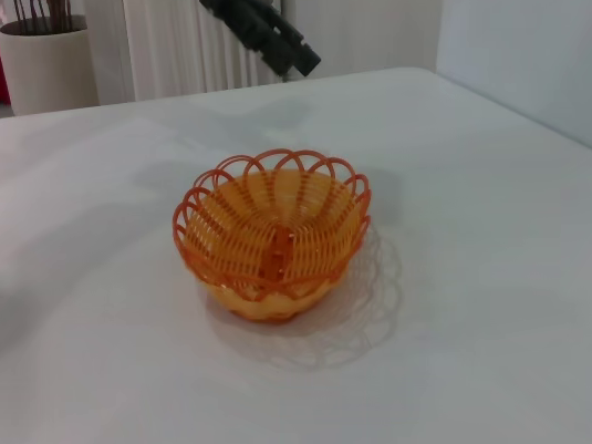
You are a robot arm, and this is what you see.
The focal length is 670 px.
<question>Kindly provide the distance between point (x=387, y=327) and point (x=511, y=249). Measure in centimeters.</question>
<answer>12.8 cm</answer>
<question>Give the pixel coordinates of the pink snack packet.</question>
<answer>no pink snack packet visible</answer>
<question>Locate the potted plant with one point.</question>
<answer>(x=40, y=64)</answer>
